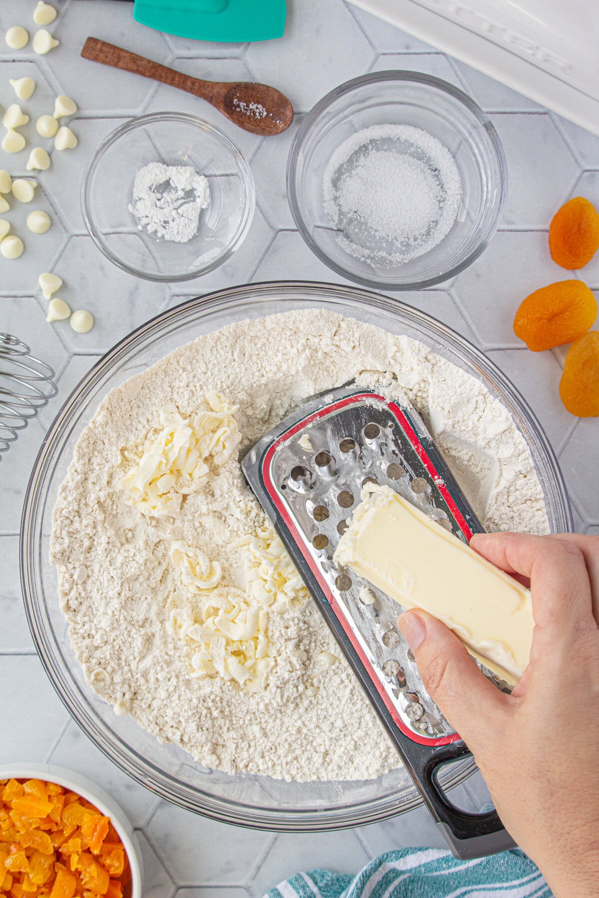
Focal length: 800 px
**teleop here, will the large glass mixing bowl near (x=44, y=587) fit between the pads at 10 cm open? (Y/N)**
N.

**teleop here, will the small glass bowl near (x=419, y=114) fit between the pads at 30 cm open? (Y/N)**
Y.

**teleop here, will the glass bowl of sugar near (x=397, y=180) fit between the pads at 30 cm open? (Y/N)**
Y.

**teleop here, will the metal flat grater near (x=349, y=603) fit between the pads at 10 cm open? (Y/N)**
Y.

